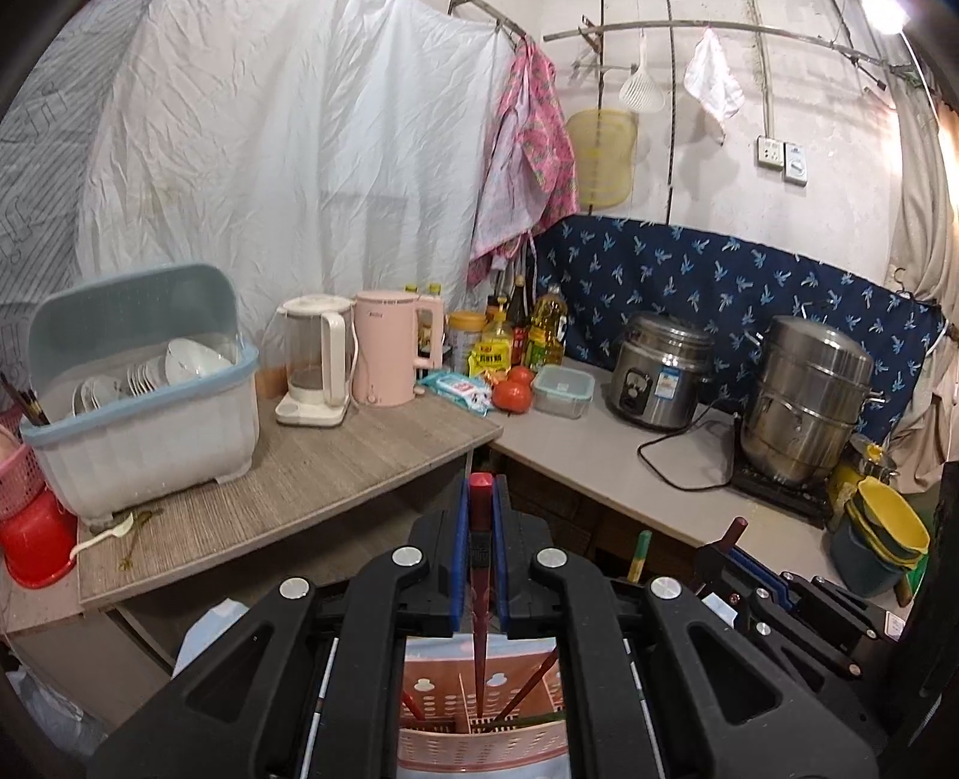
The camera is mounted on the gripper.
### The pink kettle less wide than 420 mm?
Yes

